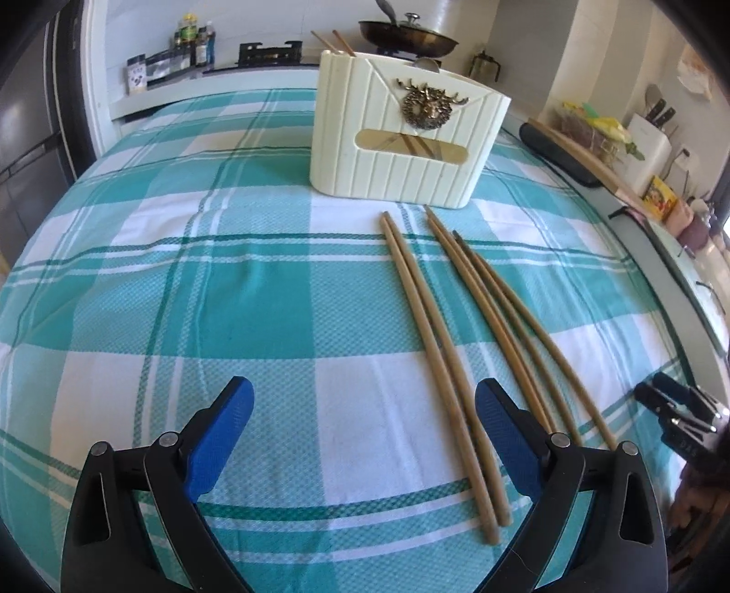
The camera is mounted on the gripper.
In the real scene, the chopsticks @ (x=438, y=347) and the holder @ (x=402, y=137) are separated by 0.16 m, point to point.
Between the holder @ (x=402, y=137) and the chopsticks @ (x=438, y=347), the one that comes first in depth is the chopsticks.
Checking the spot at pixel (x=211, y=467) against the cloth @ (x=219, y=283), the one with less depth is the spot at pixel (x=211, y=467).
Between the spot at pixel (x=228, y=308) and the spot at pixel (x=319, y=185), the one more in the foreground is the spot at pixel (x=228, y=308).
The camera is separated from the spot at pixel (x=317, y=323) by 0.15 m.
The distance between the lens and the spot at pixel (x=263, y=321) is 0.15 m.
